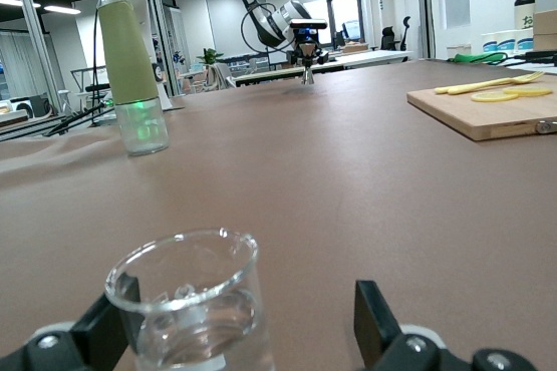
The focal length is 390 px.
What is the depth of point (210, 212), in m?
0.33
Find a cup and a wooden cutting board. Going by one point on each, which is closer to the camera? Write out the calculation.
Cup: at (198, 323), depth ≈ 12.4 cm
Wooden cutting board: at (481, 120), depth ≈ 42.4 cm
Depths: 12.4 < 42.4
Closer to the camera: cup
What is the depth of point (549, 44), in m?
1.14
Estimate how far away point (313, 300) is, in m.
0.19
